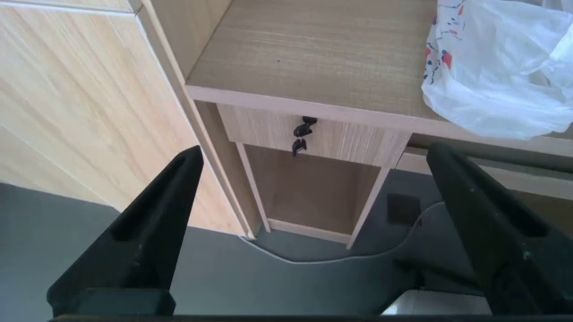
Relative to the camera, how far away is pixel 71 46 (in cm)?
36.8

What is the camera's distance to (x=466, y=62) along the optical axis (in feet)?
0.997

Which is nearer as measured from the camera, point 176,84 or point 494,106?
point 494,106

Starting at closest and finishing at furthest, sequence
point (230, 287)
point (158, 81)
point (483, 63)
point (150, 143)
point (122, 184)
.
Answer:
point (483, 63) → point (158, 81) → point (150, 143) → point (122, 184) → point (230, 287)

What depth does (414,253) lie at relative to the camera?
97.8 centimetres

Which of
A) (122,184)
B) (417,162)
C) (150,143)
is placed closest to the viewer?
(417,162)

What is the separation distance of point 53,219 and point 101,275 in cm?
140.0

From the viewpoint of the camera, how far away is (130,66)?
1.233 ft

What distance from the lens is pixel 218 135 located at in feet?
1.779

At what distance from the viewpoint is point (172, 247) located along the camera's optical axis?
0.323 feet

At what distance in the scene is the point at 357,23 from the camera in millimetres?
463

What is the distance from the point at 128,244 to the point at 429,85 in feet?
1.192

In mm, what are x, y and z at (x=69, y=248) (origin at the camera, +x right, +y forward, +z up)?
(-801, 1088, -302)

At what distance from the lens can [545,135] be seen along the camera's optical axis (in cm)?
33.9

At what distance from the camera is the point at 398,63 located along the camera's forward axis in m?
0.411

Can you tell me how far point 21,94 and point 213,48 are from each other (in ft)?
1.109

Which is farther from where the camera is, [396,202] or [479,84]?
[396,202]

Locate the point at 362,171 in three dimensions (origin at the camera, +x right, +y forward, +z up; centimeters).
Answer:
(23.6, 90.5, -1.4)

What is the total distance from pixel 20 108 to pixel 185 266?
66.7 cm

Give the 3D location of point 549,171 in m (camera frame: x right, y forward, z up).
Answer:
(0.373, 0.413, -0.006)

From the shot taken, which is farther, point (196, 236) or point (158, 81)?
point (196, 236)

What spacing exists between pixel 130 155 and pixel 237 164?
8.73 inches

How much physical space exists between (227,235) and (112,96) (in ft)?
2.305
